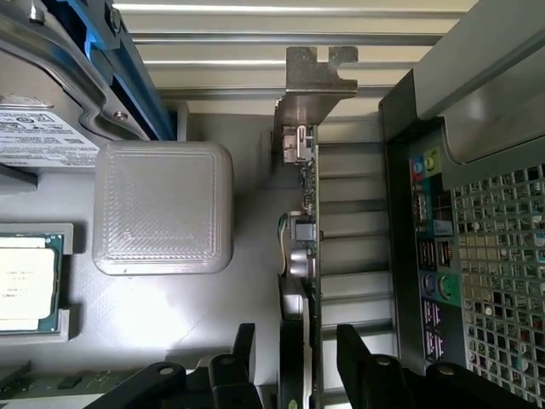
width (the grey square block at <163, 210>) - 0.028 m
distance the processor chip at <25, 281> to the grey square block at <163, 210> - 0.162 m
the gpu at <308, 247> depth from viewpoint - 0.133 m
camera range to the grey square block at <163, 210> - 0.067 m
